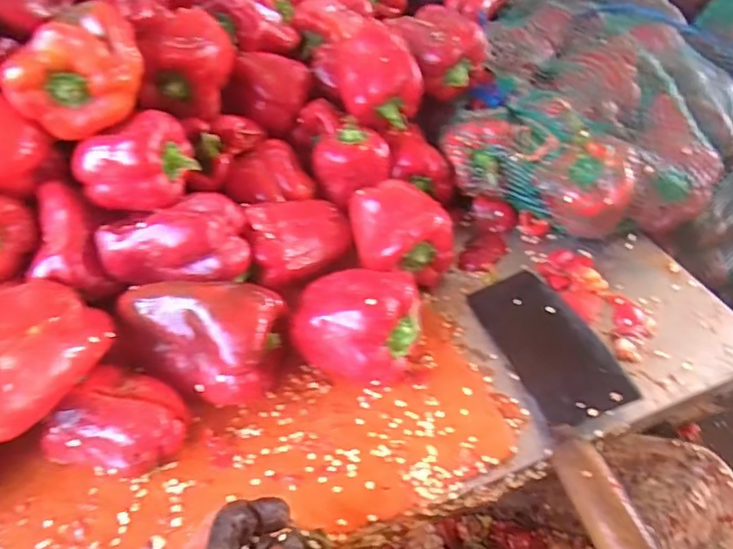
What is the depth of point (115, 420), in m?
0.339
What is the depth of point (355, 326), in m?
0.373
